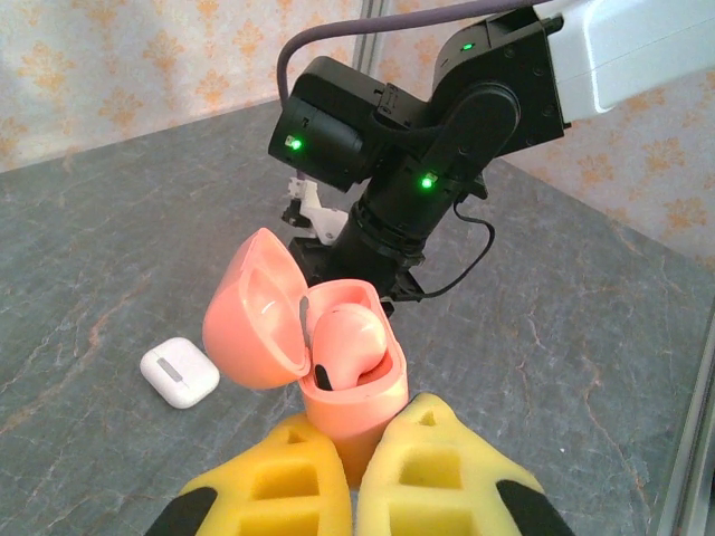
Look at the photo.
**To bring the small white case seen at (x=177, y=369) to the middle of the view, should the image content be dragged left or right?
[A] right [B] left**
A

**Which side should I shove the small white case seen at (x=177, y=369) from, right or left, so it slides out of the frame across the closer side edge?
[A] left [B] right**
B

